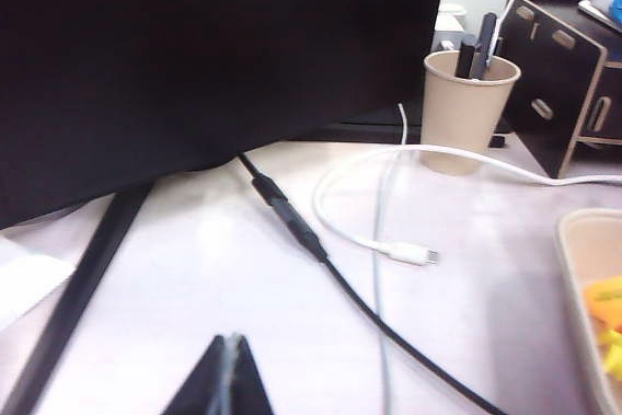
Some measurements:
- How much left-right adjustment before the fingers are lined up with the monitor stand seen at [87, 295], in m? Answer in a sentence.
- For the fingers to line up with the monitor stand seen at [87, 295], the hand should shift 0.112 m to the left.
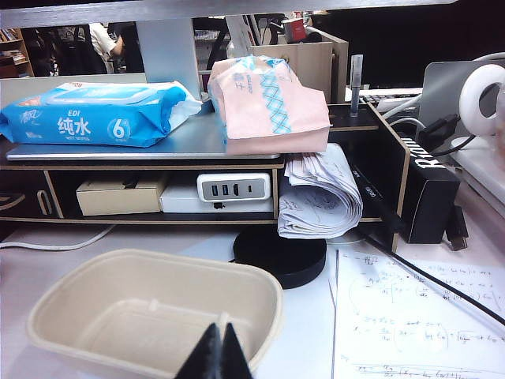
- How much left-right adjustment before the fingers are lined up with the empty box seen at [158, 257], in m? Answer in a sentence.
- For the fingers to line up with the empty box seen at [158, 257], the hand should shift 0.085 m to the left.
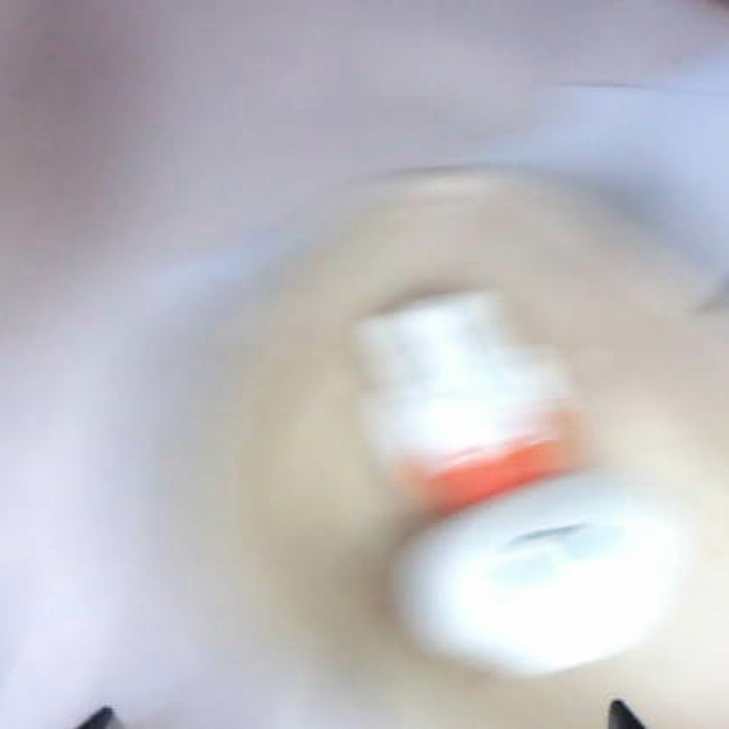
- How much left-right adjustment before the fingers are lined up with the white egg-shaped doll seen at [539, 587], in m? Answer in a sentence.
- For the fingers to line up with the white egg-shaped doll seen at [539, 587], the hand should shift 0.029 m to the right.
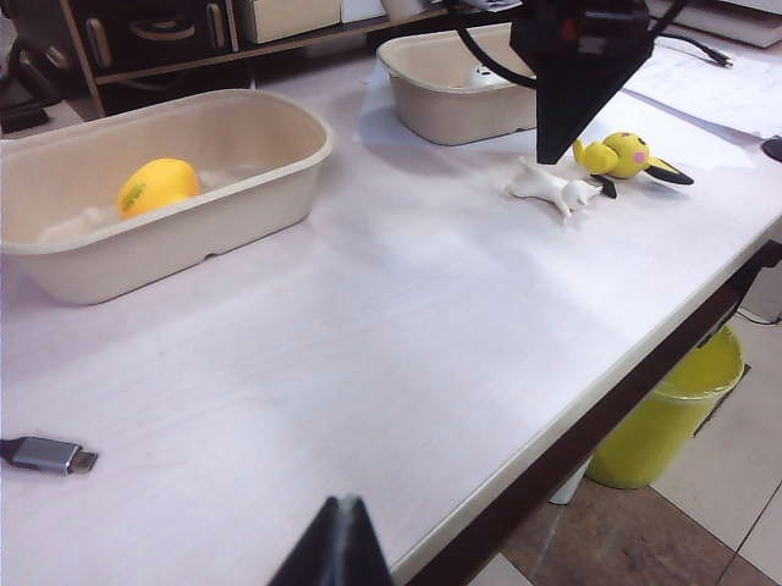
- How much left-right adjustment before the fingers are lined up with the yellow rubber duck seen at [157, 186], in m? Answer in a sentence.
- For the fingers to line up with the yellow rubber duck seen at [157, 186], the hand should shift 0.123 m to the left.
